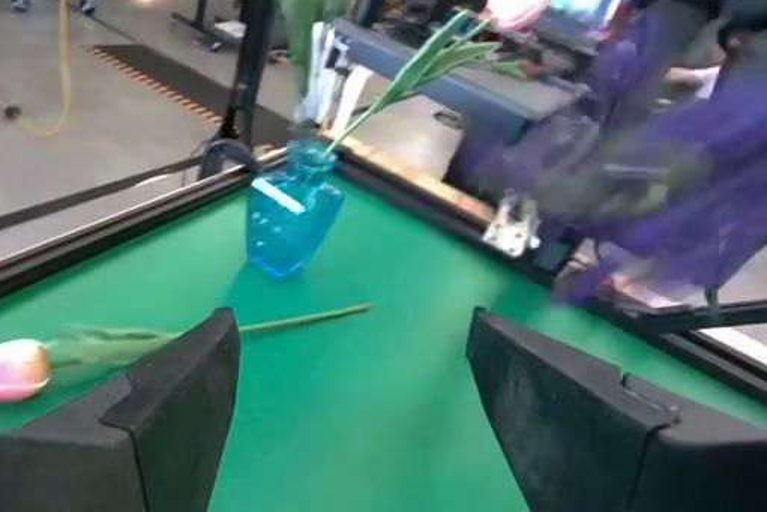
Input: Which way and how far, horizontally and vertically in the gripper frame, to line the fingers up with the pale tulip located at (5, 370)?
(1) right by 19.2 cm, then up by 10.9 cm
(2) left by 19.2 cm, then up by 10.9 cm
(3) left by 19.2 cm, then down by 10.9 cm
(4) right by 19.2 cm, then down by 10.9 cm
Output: (3) left by 19.2 cm, then down by 10.9 cm
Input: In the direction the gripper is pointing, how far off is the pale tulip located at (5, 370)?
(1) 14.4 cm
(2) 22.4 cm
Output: (1) 14.4 cm
